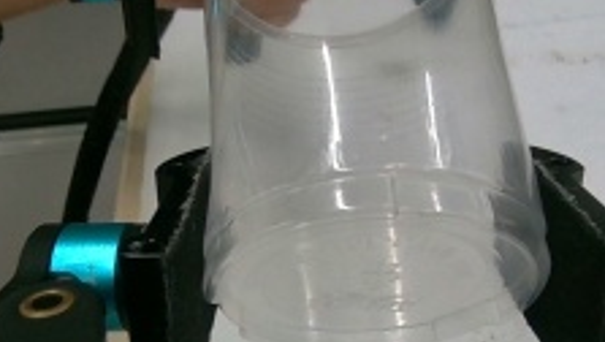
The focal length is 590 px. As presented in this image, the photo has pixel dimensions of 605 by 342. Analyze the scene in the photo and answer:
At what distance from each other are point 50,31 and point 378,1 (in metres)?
1.822

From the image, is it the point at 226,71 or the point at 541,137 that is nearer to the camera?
the point at 226,71

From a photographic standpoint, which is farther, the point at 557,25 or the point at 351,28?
the point at 557,25

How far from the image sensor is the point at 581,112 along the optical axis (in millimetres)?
352

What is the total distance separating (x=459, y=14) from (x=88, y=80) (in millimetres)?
1514

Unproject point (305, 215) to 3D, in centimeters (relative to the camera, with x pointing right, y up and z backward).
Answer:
(0.0, -0.5, -7.1)

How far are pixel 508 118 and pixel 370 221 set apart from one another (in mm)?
28

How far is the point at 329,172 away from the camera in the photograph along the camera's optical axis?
0.073 m

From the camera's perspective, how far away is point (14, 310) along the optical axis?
6.3 cm

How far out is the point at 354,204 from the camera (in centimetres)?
7.0

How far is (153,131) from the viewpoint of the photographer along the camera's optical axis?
0.366m

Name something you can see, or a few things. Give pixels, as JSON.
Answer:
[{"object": "clear plastic cup", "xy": [364, 126]}]

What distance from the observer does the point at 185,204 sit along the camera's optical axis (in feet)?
0.275

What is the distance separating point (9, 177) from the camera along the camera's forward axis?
1210 millimetres

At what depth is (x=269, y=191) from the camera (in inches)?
2.95

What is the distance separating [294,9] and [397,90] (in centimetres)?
2.0

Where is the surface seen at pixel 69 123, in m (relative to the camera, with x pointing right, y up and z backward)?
(-0.531, 0.108, -1.336)

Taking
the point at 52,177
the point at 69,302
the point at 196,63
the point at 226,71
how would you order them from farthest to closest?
the point at 52,177, the point at 196,63, the point at 226,71, the point at 69,302
